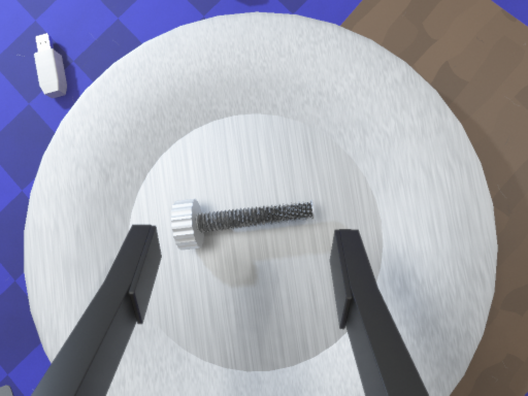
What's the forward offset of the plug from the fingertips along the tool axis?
approx. 13.7 centimetres

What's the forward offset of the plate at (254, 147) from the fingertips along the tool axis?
approx. 9.9 centimetres

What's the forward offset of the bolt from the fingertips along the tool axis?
approx. 5.4 centimetres

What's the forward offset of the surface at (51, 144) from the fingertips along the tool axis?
approx. 9.3 centimetres

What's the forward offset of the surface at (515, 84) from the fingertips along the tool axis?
approx. 12.0 centimetres

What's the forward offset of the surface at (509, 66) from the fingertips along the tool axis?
approx. 12.7 centimetres

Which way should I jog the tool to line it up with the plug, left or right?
left

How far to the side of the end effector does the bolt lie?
left 3.1 centimetres

